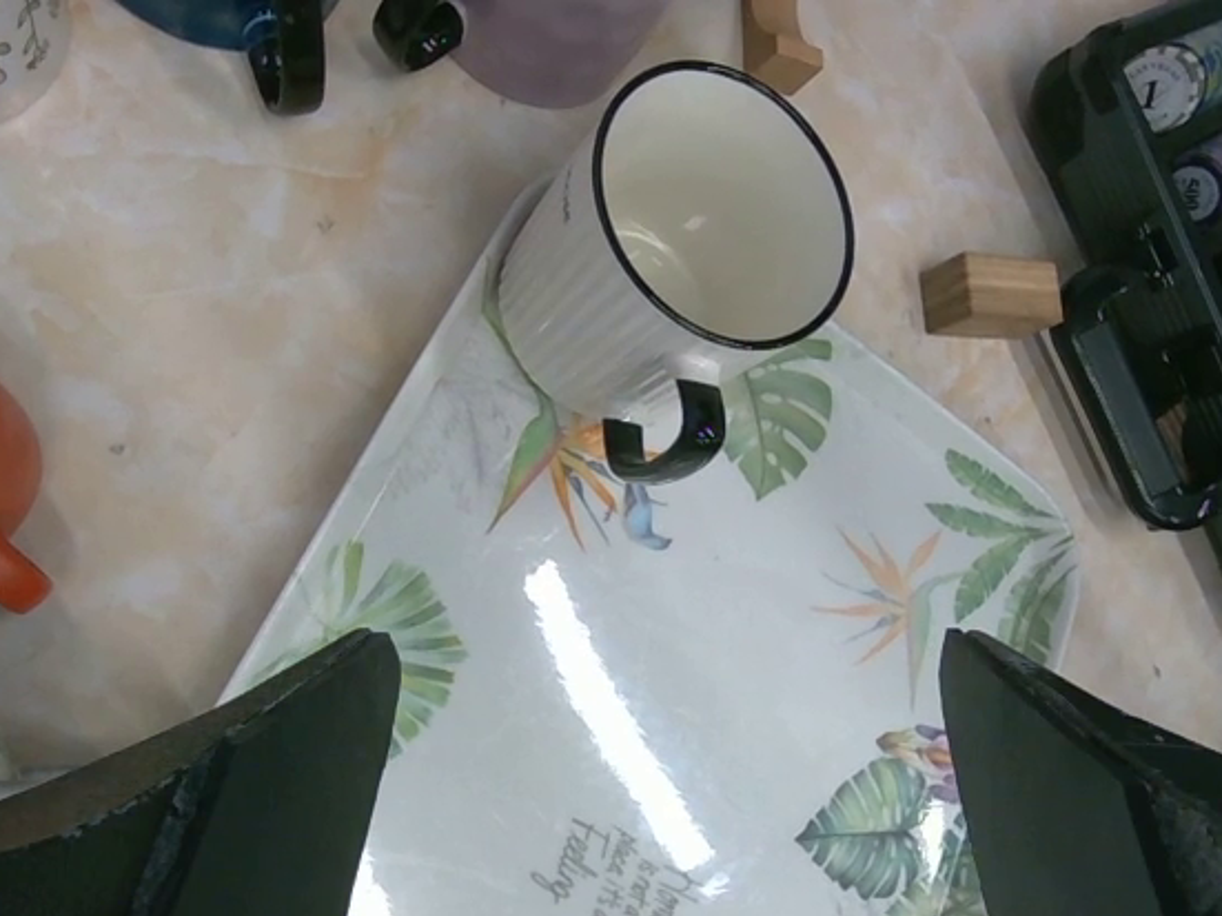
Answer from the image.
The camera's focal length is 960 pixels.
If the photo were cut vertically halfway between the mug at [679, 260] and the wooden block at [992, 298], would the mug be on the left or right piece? left
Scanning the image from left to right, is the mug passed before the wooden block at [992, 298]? yes
